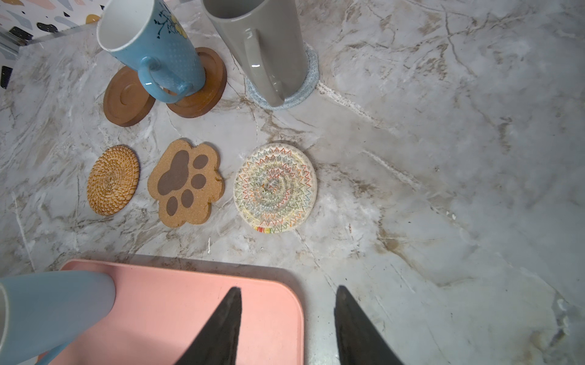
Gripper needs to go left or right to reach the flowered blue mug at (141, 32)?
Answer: left
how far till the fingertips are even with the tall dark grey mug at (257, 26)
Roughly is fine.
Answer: approximately 14 cm
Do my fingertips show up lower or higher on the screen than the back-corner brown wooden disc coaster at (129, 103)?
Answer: lower
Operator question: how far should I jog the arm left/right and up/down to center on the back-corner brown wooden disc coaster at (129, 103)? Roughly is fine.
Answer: left by 27 cm and up by 4 cm
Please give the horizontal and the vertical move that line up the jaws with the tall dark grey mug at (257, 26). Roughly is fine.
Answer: left by 3 cm and up by 12 cm
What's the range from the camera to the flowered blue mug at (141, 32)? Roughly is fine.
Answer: approximately 21 cm
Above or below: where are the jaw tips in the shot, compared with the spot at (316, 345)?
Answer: above
